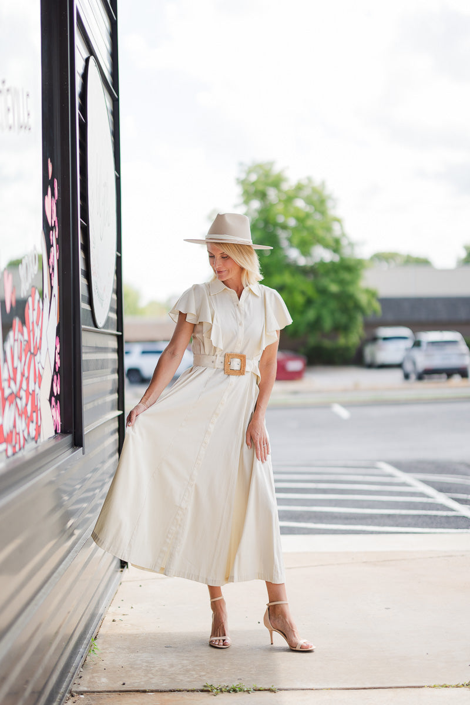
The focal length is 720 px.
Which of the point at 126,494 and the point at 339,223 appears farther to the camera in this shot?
the point at 339,223

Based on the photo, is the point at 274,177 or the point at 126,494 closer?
the point at 126,494

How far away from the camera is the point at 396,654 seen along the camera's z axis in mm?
3264

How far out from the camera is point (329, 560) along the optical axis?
489 centimetres

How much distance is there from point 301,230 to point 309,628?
2997 cm

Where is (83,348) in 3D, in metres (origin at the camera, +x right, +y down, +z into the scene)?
(-0.72, -0.02, 3.40)

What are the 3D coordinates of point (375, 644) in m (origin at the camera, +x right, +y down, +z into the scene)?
(0.66, 1.38, 3.39)

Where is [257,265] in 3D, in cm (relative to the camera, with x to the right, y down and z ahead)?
(11, -43, 360)

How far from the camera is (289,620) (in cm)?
337

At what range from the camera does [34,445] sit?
8.44 ft

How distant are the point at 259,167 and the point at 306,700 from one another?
31.8 m

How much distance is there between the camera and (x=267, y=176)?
108ft

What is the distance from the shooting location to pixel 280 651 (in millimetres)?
3344

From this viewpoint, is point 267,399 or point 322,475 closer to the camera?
point 267,399

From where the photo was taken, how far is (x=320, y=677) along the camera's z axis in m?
3.04

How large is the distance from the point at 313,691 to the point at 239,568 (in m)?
0.62

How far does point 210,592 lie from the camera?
11.4ft

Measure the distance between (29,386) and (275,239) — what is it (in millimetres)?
30764

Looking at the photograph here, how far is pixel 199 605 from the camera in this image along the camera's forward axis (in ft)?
13.2

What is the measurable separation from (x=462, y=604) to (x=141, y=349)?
887 inches

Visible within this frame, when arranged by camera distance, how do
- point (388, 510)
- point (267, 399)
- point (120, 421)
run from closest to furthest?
point (267, 399) < point (120, 421) < point (388, 510)

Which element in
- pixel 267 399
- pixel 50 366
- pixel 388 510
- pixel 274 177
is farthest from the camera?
pixel 274 177

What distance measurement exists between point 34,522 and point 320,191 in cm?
3215
